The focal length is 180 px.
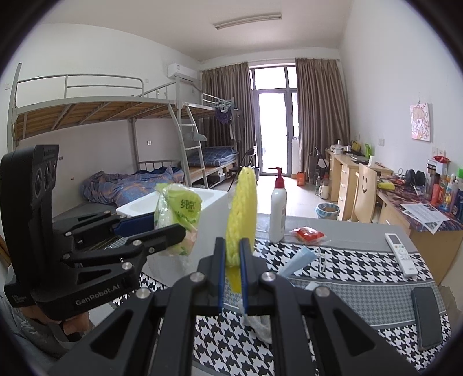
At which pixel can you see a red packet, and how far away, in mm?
(308,234), 440 mm

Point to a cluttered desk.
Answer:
(405, 196)

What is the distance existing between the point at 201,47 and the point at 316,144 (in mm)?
3346

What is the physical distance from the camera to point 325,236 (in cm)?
43.4

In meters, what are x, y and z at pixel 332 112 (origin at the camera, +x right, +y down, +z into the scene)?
(2.116, -1.767, 2.966)

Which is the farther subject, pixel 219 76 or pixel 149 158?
pixel 219 76

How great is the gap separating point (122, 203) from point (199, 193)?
4.357ft

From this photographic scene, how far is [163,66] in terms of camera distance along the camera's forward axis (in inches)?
103.66

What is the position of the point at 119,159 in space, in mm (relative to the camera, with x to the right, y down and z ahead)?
(-1671, -566, 2226)

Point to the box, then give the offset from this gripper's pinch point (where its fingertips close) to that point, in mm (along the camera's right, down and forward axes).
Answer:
(208,214), offset (-42, -6, 187)

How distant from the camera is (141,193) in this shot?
1445 mm

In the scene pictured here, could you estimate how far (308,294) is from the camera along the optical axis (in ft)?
0.211

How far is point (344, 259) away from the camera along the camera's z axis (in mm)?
354

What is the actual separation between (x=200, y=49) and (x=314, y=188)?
3.928 metres

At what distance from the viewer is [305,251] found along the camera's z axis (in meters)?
0.291

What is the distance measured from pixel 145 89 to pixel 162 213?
10.731 ft

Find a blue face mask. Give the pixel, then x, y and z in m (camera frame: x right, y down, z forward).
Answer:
[298, 260], at (0.123, 0.117, 0.295)

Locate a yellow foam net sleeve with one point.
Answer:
(241, 216)

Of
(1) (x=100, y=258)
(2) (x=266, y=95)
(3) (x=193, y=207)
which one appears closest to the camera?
(1) (x=100, y=258)

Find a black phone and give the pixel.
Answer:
[427, 315]

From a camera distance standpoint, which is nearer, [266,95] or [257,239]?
[257,239]

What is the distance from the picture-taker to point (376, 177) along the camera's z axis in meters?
0.779

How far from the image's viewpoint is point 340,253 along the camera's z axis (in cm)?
37.5
